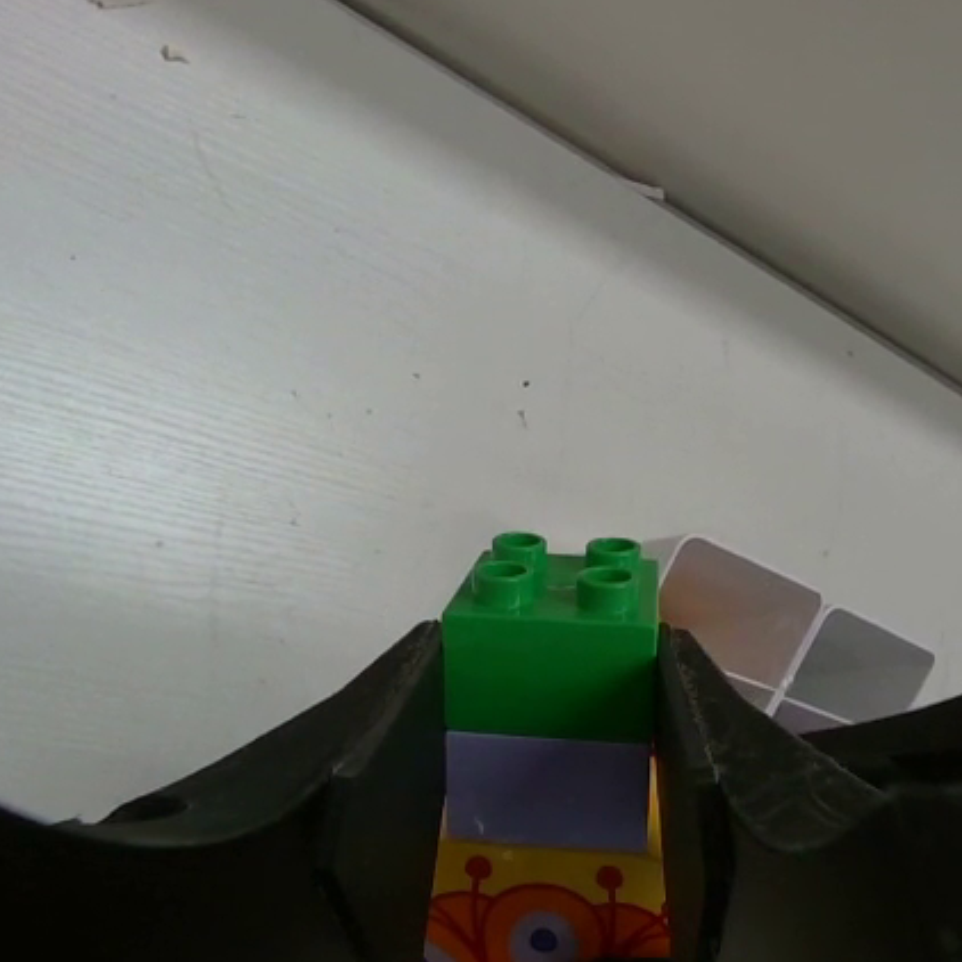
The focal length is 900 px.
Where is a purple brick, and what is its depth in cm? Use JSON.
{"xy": [564, 794], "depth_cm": 13.6}
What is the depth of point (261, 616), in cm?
40.1
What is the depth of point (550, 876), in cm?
14.0
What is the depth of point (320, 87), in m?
0.437
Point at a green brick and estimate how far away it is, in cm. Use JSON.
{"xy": [548, 630], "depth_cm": 13.0}
